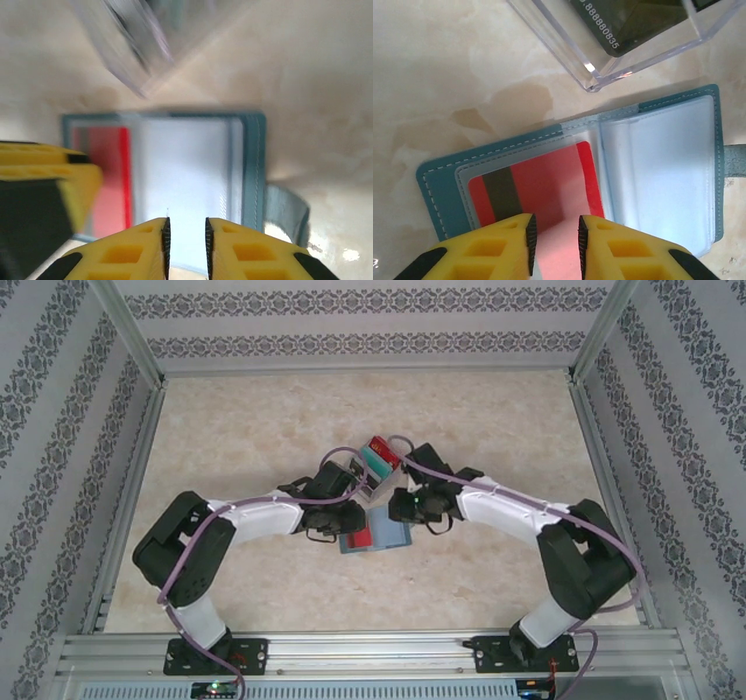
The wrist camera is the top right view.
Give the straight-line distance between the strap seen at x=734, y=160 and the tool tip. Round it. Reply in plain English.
Distance from the fingertips to the strap seen at x=734, y=160: 12 centimetres.
